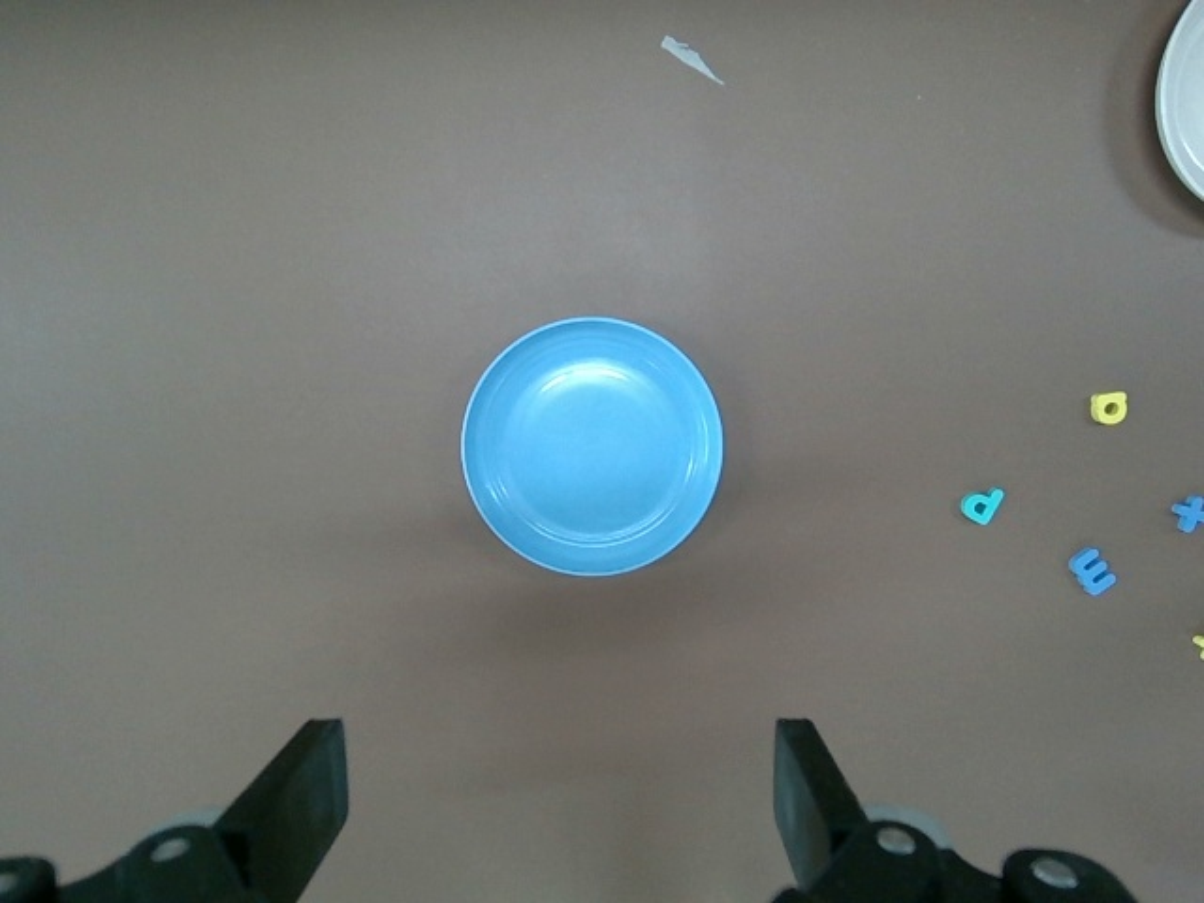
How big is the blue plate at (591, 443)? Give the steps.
True size: about 19.6 cm
Edges: (461, 446), (721, 446)
Size in pixels = 721 - 461 = 260 px
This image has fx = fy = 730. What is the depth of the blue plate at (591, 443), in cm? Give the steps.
Depth = focal length * true size / size in pixels = 730 * 19.6 / 260 = 55.0 cm
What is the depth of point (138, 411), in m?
0.56
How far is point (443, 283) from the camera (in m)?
0.55
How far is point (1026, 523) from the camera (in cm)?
59.0
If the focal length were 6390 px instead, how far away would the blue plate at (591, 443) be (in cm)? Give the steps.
Depth = focal length * true size / size in pixels = 6390 * 19.6 / 260 = 481.7 cm
